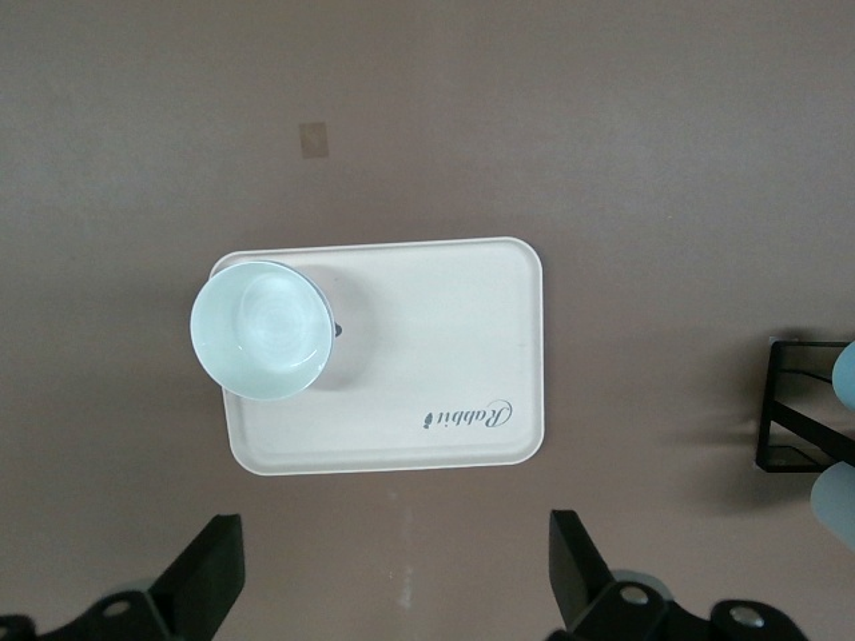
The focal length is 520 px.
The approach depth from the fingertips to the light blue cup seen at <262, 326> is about 12.5 inches.
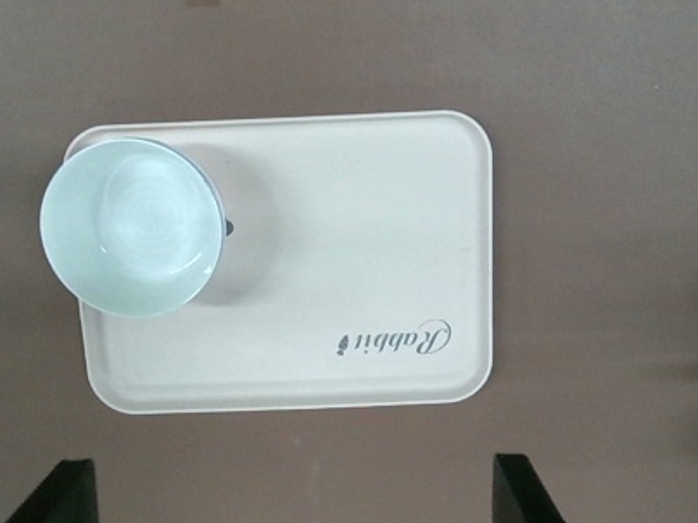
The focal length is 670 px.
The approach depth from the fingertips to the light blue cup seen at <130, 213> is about 12.5 inches.
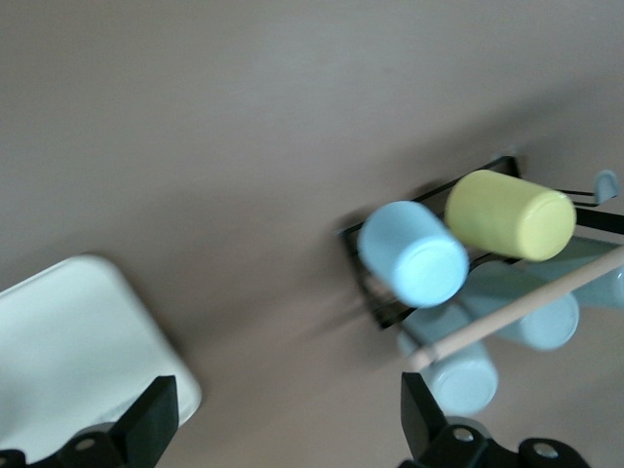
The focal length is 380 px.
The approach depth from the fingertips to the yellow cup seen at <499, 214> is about 5.8 inches.
